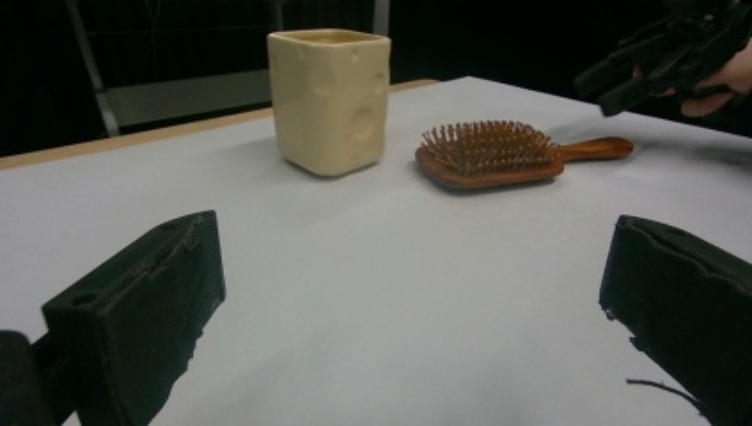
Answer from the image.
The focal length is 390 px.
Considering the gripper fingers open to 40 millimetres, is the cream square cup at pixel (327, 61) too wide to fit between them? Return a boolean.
True

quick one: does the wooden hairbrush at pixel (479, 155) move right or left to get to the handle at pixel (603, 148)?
Right

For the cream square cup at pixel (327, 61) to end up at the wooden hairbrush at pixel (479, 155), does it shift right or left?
Right

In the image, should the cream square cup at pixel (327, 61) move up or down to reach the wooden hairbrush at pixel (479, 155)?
Down

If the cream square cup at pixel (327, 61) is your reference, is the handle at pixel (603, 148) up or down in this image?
Down

